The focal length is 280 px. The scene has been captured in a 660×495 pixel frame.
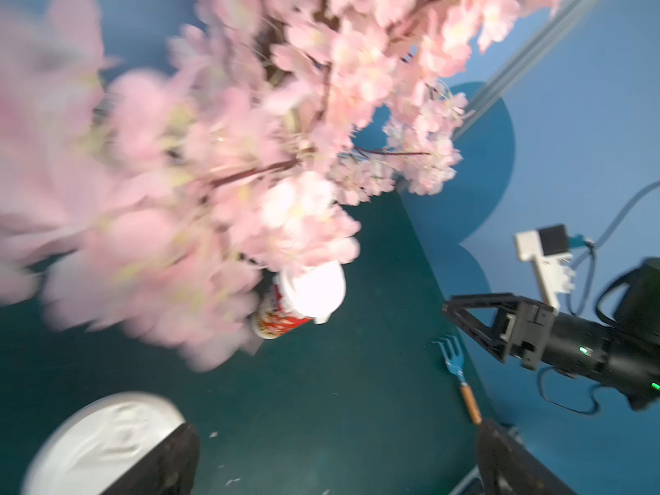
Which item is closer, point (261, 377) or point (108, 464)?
point (108, 464)

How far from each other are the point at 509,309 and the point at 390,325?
1.093 feet

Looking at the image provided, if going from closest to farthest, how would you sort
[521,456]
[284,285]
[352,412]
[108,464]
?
[521,456], [108,464], [284,285], [352,412]

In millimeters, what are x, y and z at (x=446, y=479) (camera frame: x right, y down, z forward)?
(227, 423, 508)

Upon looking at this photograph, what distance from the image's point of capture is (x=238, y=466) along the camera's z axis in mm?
355

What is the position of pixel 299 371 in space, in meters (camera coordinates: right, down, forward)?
(-0.051, 0.194, 0.451)

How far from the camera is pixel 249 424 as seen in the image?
38.2 cm

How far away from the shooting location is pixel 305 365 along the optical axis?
46.0 cm

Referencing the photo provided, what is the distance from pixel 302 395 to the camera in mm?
437

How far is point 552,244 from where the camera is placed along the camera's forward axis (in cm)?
28.7

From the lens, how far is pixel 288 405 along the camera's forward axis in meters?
0.420

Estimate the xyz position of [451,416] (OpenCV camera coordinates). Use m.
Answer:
(0.265, 0.347, 0.578)

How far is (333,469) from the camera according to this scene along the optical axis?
16.27 inches

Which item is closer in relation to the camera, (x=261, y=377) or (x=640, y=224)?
(x=261, y=377)

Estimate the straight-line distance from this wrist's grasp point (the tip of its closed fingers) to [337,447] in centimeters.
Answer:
41.9

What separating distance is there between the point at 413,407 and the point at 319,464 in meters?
0.228

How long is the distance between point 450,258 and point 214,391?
631 mm

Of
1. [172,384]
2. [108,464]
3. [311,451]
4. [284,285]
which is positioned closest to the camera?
[108,464]

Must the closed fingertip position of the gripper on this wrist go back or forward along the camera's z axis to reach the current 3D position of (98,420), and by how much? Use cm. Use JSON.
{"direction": "forward", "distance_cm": 9.8}

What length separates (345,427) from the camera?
1.478 ft

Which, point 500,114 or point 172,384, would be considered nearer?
point 172,384

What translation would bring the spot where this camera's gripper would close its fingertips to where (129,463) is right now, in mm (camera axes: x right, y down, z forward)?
(-143, 85, 96)

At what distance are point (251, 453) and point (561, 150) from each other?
764 mm

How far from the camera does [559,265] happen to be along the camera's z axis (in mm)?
286

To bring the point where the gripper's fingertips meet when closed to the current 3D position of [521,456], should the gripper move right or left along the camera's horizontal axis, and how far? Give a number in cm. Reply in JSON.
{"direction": "right", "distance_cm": 4.8}

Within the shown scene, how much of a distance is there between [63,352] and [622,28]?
970 millimetres

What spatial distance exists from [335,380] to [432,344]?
11.26 inches
